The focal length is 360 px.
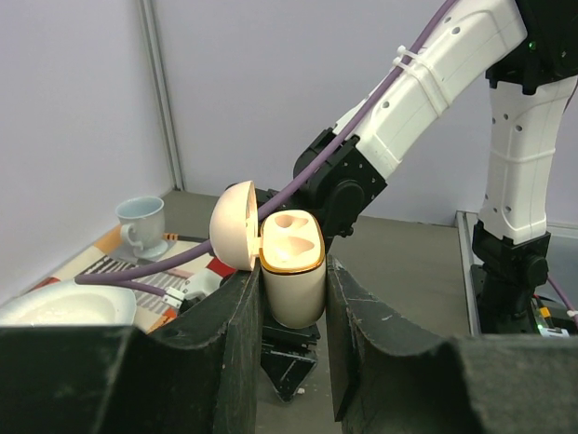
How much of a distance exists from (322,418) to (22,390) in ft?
1.433

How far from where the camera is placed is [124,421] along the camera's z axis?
0.035 metres

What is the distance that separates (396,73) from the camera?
33.1cm

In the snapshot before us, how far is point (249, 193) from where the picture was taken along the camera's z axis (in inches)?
5.37

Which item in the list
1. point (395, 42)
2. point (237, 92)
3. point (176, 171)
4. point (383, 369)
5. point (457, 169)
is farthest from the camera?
point (176, 171)

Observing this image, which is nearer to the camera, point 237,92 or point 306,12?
point 306,12

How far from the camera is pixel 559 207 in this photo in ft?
2.413

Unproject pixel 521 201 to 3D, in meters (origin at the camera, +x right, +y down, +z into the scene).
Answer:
(0.275, -0.018, 0.423)

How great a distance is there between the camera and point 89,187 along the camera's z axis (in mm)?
756

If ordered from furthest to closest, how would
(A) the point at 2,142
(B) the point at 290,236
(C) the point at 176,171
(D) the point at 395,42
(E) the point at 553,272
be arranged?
1. (C) the point at 176,171
2. (D) the point at 395,42
3. (E) the point at 553,272
4. (A) the point at 2,142
5. (B) the point at 290,236

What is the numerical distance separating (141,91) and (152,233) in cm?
38.9

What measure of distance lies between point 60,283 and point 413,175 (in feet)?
2.332

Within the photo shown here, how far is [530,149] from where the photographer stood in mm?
390

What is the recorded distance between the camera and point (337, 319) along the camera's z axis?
0.095 meters

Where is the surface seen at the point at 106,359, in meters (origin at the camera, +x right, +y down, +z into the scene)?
(-0.016, 0.013, 0.032)

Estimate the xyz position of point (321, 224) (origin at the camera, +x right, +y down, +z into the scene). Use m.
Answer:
(0.030, 0.007, 0.330)

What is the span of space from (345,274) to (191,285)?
0.285 metres

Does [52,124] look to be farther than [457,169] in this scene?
No

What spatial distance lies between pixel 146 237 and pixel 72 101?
0.988ft

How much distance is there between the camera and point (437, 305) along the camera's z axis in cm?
55.9

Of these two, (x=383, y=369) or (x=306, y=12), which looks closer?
(x=383, y=369)

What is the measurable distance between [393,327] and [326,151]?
258 mm

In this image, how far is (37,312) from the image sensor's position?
52.9cm
